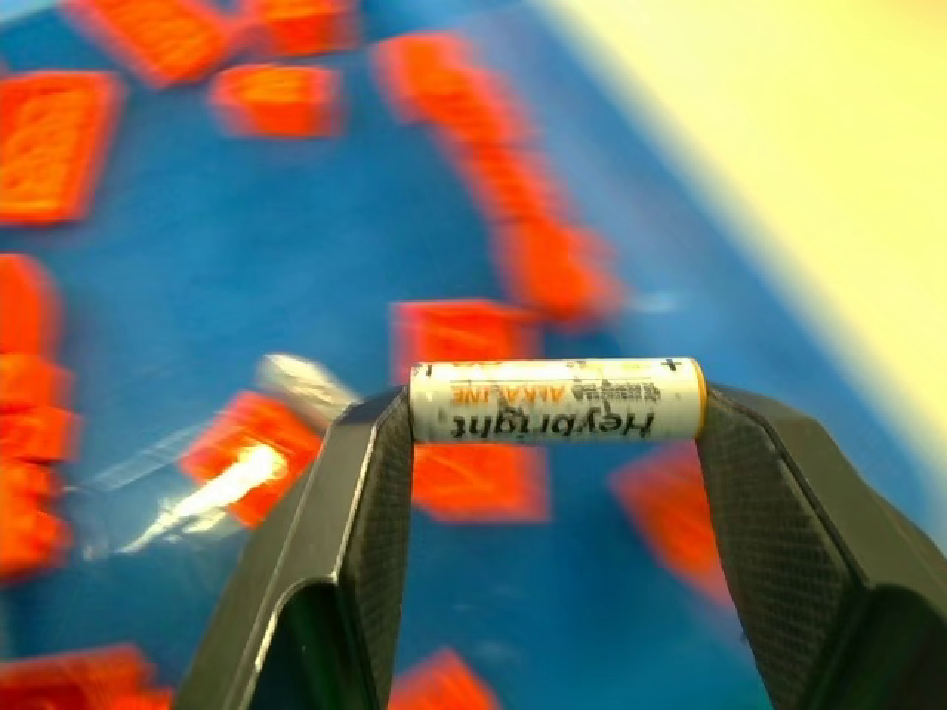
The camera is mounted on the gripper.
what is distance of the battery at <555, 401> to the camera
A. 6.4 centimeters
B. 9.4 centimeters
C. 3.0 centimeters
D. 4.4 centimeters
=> B. 9.4 centimeters
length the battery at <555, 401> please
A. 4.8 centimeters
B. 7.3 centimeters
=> A. 4.8 centimeters
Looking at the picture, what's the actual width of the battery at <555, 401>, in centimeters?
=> 1.3 centimeters.
